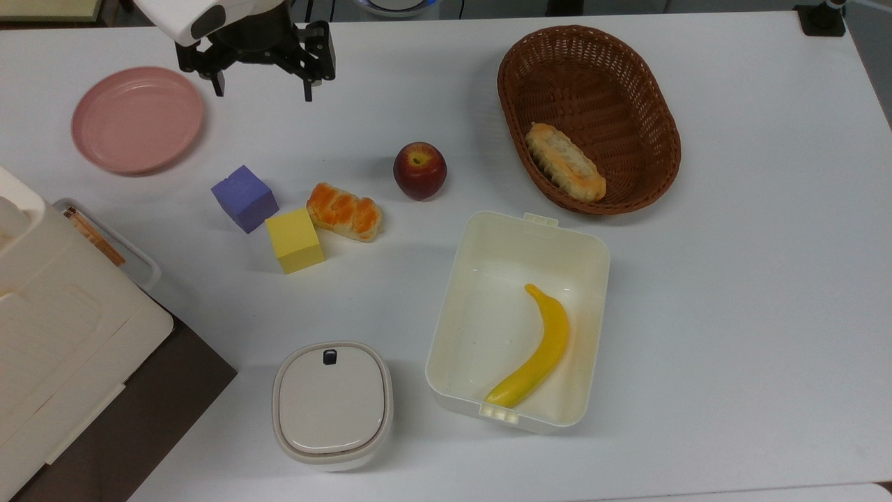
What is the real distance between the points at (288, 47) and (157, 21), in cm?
14.2
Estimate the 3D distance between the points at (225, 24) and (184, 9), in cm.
6.2
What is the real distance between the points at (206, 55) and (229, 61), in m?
0.041
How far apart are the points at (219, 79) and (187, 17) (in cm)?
19.0
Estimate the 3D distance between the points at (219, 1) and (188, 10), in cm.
2.4
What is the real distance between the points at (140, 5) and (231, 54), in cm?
11.8
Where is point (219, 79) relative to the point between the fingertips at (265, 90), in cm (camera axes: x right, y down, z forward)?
-4.1, -0.6, -2.4
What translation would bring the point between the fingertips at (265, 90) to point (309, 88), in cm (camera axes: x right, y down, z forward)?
5.3, 0.2, -1.8
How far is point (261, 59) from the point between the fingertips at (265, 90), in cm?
7.0
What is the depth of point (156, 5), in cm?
47.1
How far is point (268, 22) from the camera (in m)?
0.539
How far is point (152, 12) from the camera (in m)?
0.473
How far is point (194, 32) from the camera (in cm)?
48.7
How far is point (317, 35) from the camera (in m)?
0.594
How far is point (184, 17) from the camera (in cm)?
46.9
